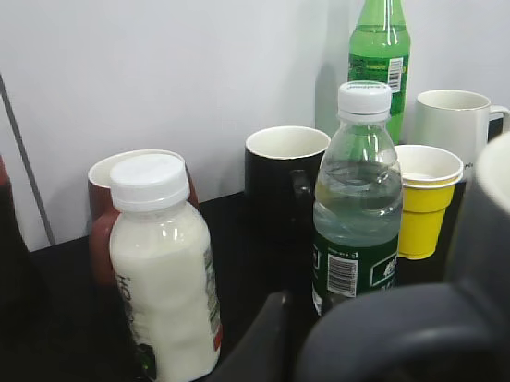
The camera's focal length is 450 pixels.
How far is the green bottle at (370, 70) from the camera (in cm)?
45.0
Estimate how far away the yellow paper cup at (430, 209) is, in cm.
41.2
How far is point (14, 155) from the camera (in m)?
0.382
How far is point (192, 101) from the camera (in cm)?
45.2
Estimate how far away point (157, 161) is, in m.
0.247
